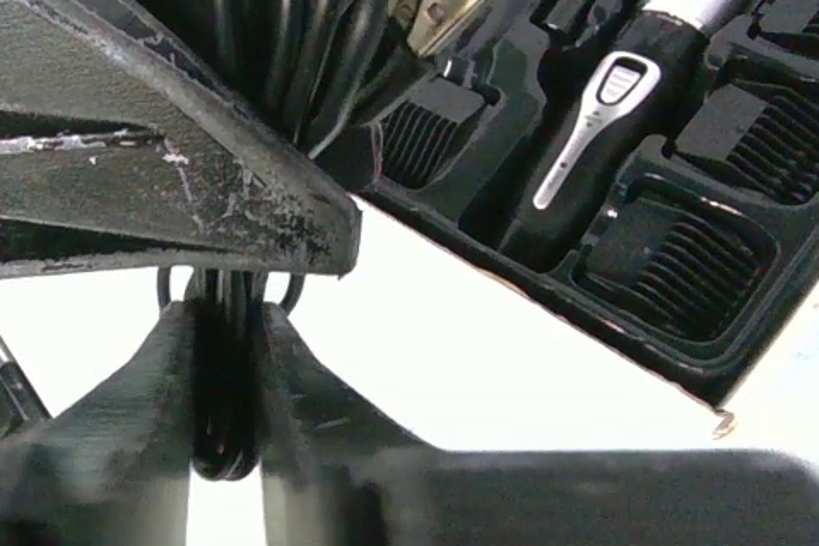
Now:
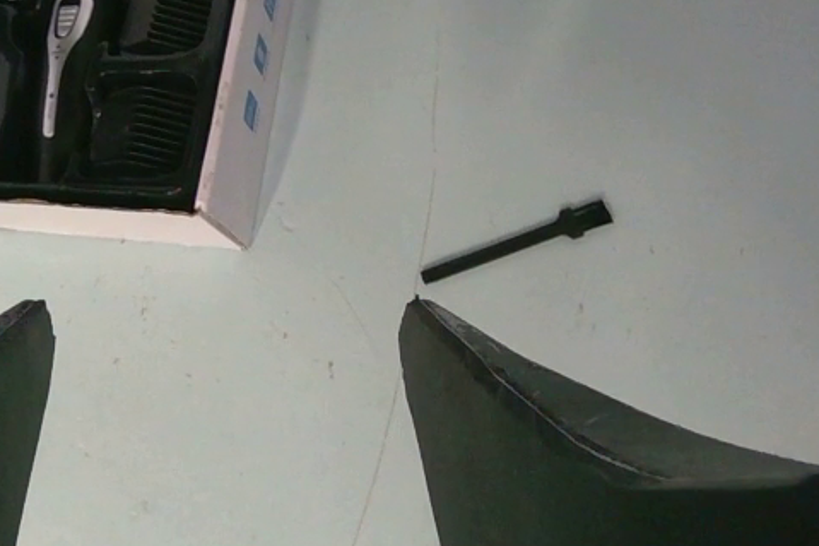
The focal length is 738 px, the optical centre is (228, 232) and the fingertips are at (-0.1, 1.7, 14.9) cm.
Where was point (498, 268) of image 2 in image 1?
out of view
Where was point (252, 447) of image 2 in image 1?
out of view
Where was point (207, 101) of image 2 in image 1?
[790, 285]
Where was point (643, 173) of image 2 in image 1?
out of view
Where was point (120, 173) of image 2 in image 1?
[622, 303]
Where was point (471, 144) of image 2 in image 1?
out of view
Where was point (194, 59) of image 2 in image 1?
[785, 217]
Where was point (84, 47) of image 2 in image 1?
[624, 124]
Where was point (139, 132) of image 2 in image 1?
[661, 264]
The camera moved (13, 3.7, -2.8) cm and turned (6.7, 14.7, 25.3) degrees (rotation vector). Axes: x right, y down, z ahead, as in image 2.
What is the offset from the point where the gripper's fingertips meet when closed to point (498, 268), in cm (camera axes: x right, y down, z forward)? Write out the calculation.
Same point in image 1: out of view, so can't triangulate
Depth by eye ≈ 31.1 cm
Right of the camera = (x - centre x) · depth / focal length = (498 - 228) · 31.1 / 738 = 11.4 cm
Down from the camera = (y - centre y) · depth / focal length = (268 - 232) · 31.1 / 738 = 1.5 cm
Offset = (right, down, depth) - fingertips = (11.4, 1.5, 31.1) - (-0.1, 1.7, 14.9) = (11.5, -0.2, 16.2) cm
Between the fingers? no
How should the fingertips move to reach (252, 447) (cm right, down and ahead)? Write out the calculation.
Same point in image 1: out of view, so can't triangulate
Depth by eye ≈ 32.7 cm
Right of the camera = (x - centre x) · depth / focal length = (252 - 228) · 32.7 / 738 = 1.1 cm
Down from the camera = (y - centre y) · depth / focal length = (447 - 232) · 32.7 / 738 = 9.5 cm
Offset = (right, down, depth) - fingertips = (1.1, 9.5, 32.7) - (-0.1, 1.7, 14.9) = (1.2, 7.8, 17.8) cm
Between the fingers? no
